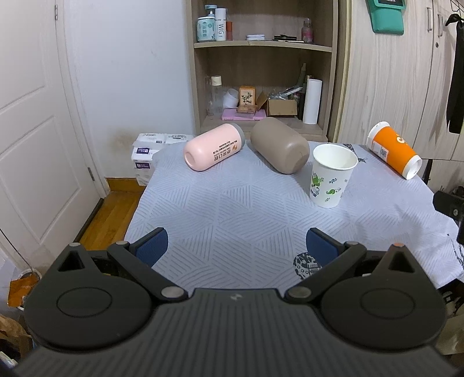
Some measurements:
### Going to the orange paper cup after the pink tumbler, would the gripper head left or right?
right

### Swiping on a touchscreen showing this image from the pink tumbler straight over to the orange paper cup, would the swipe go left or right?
right

